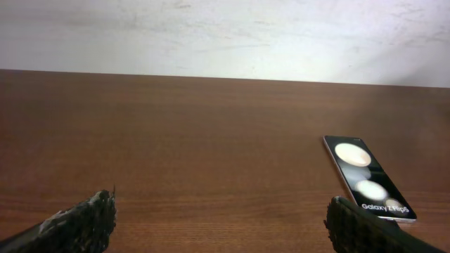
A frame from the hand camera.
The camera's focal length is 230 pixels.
Operator: How big is the gap between the gripper tips and the phone @ <377, 196>?
(A) 179 millimeters
(B) 309 millimeters
Robot: (B) 309 millimeters
